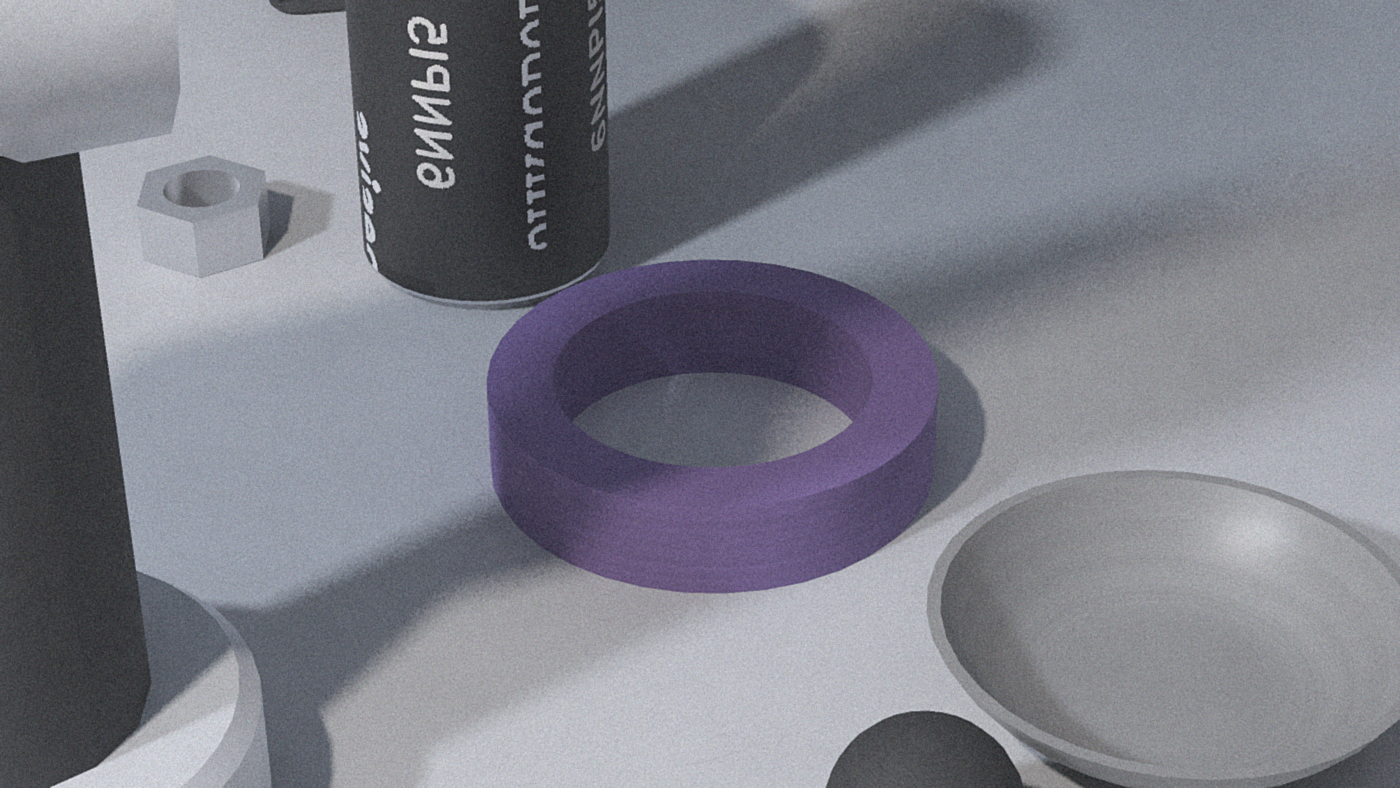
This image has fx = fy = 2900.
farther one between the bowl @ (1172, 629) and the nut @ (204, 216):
nut
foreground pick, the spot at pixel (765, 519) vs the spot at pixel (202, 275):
spot at pixel (765, 519)
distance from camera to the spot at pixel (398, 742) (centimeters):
61.3
